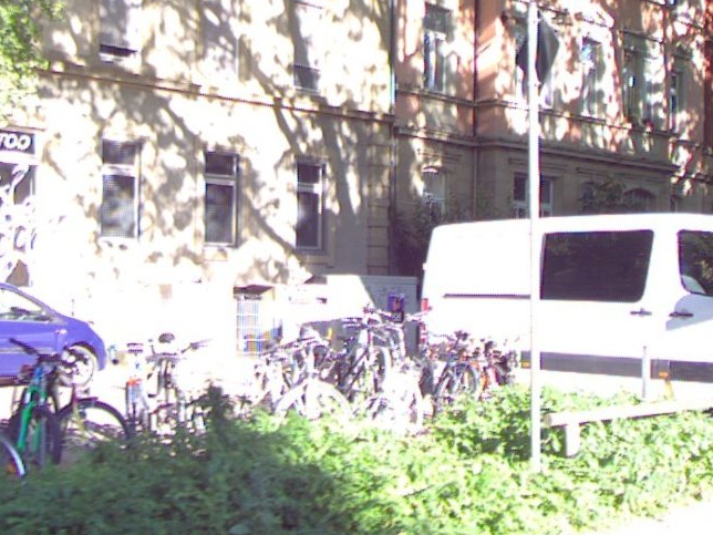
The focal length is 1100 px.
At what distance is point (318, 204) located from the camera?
76.9 feet

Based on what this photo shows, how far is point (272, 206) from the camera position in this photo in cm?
2235

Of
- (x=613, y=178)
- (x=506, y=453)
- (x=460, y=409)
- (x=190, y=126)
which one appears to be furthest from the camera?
(x=613, y=178)

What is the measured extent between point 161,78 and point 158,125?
33.3 inches

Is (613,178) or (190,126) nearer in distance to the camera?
(190,126)

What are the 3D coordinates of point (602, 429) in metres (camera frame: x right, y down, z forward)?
(1.74, 1.12, 8.11)

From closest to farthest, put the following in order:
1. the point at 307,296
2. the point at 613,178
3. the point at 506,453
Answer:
the point at 506,453
the point at 307,296
the point at 613,178

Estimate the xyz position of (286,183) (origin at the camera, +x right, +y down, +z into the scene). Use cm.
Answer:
(-148, -167, 2262)

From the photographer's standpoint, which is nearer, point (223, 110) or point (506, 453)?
point (506, 453)

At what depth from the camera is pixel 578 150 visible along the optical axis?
94.8 feet

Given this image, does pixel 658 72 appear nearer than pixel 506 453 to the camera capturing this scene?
No

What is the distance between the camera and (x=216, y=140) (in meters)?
21.3

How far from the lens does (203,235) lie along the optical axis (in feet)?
68.9

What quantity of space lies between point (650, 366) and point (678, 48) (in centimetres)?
2543

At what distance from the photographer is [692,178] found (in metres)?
34.6

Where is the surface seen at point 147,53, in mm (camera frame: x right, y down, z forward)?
(-3905, -3831, 20163)

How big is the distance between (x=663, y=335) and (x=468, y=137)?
15065 mm

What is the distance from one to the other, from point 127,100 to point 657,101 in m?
17.9

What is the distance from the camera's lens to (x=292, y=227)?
22688 millimetres

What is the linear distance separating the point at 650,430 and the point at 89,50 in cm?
1381

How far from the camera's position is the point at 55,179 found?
732 inches

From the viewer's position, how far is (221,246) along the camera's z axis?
21422 millimetres

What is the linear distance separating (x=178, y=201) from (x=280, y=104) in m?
3.32
